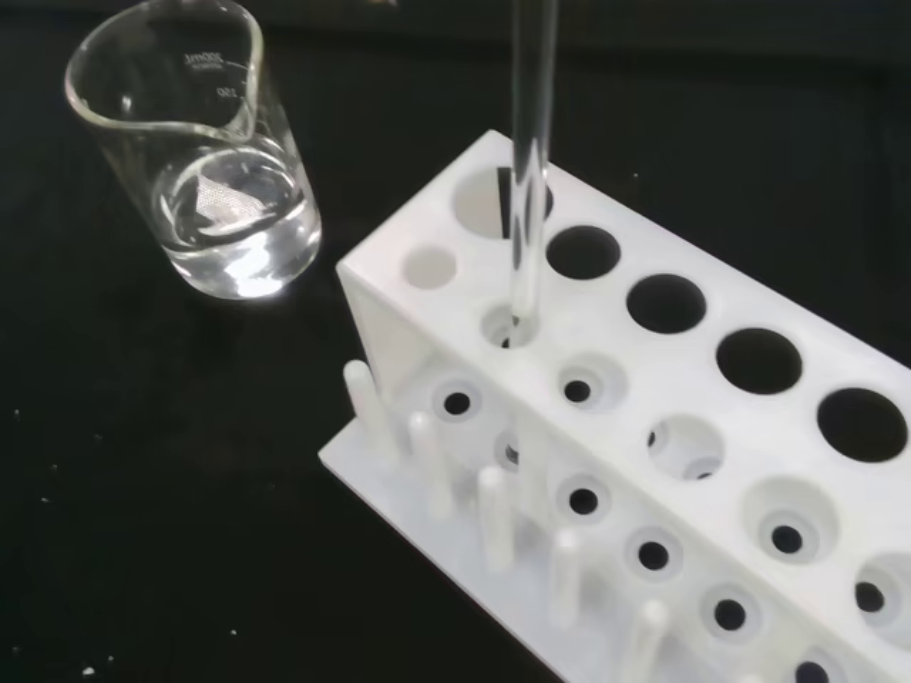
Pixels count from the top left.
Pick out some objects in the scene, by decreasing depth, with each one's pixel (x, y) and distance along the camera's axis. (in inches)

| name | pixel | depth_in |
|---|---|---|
| glass beaker | [178, 97] | 13.4 |
| white test tube rack | [688, 473] | 8.8 |

